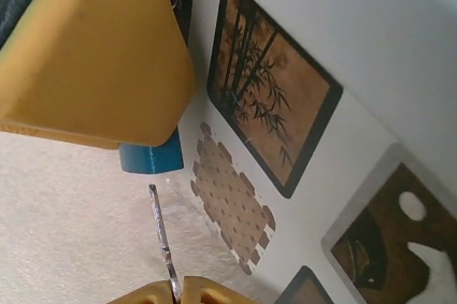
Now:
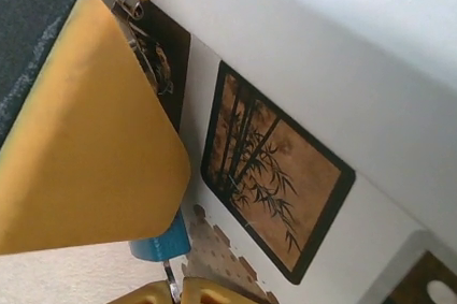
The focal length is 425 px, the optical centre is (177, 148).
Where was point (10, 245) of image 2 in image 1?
moved
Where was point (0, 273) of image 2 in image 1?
out of view
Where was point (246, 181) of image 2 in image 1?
moved
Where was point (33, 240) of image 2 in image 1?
moved
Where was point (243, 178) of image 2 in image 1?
moved
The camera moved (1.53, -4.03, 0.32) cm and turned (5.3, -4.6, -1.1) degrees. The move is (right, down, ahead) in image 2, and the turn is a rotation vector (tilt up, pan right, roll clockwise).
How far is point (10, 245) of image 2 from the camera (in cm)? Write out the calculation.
Same point in image 1: it moved, so can't triangulate
Estimated depth ≈ 4.9 cm
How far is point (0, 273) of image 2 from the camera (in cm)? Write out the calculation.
Same point in image 1: out of view, so can't triangulate
Estimated depth ≈ 19.1 cm
